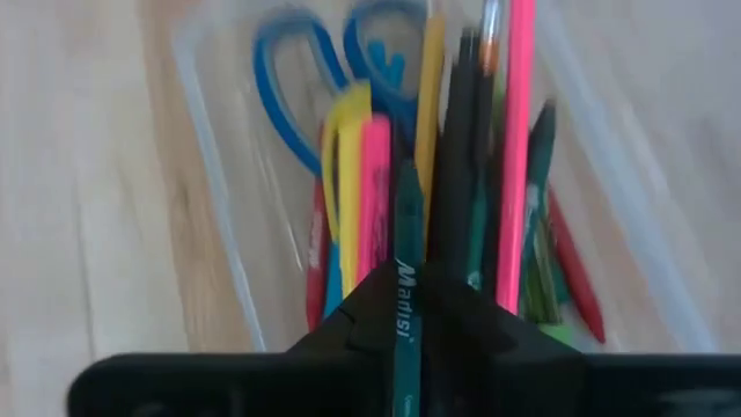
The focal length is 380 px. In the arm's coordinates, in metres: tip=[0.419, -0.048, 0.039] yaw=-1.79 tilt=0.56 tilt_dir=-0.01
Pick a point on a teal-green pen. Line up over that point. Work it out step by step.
Teal-green pen: at (410, 200)
Where the gripper would land: (413, 278)
Error right in the image ≈ 0.000 m
Error up in the image ≈ 0.022 m
Image right, in the arm's axes = (cos(yaw), sin(yaw)) = (cos(-1.79), sin(-1.79)) = (-0.217, -0.976)
Image up, in the arm's axes = (-sin(yaw), cos(yaw)) = (0.976, -0.217)
Move = error right · image right + error up · image up = 0.000 · (-0.217, -0.976) + 0.022 · (0.976, -0.217) = (0.021, -0.005) m
Target = tip + move = (0.419, -0.048) + (0.021, -0.005) = (0.440, -0.053) m
Distance to move = √(0.021² + (-0.005)²) = 0.022 m
Lined up before moving (within 0.02 m)? 0.022 ≥ 0.02, so no
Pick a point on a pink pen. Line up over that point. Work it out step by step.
Pink pen: at (376, 127)
Where the gripper would land: (413, 278)
Error right in the image ≈ -0.011 m
Error up in the image ≈ 0.049 m
Image right, in the arm's axes = (cos(yaw), sin(yaw)) = (cos(-1.79), sin(-1.79)) = (-0.217, -0.976)
Image up, in the arm's axes = (-sin(yaw), cos(yaw)) = (0.976, -0.217)
Move = error right · image right + error up · image up = -0.011 · (-0.217, -0.976) + 0.049 · (0.976, -0.217) = (0.050, 0.000) m
Target = tip + move = (0.419, -0.048) + (0.050, 0.000) = (0.469, -0.048) m
Distance to move = √(0.050² + 0.000²) = 0.050 m
Lined up before moving (within 0.02 m)? 0.050 ≥ 0.02, so no
